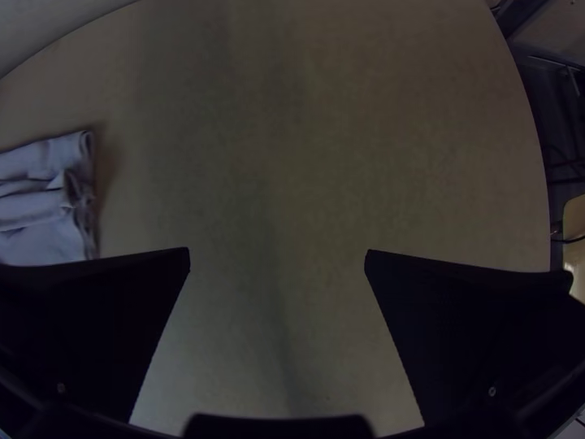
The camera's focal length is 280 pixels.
Find the depth of the surface at (233, 260). Give it in centimetres. A rough figure will do. -> 23 centimetres
Which is nearer to us in this shot, the surface at (213, 275) or the surface at (451, 345)? -> the surface at (451, 345)
So how far away from us is the surface at (279, 101) in this picture? Give it in centimetres. A rough figure will do. -> 23 centimetres
What's the distance from my viewpoint to the surface at (219, 350)? Give it in centimetres. A rough figure will do. -> 23 centimetres
distance from camera to the surface at (195, 118)? Give it in centimetres. A rough figure will do. -> 23 centimetres
camera to the surface at (215, 149) distance pls
Give it in centimetres. A rough figure will do. -> 23 centimetres
Tell me the distance between the surface at (451, 345) and the surface at (219, 350). Give it in centimetres. A rough figure will do. -> 22 centimetres
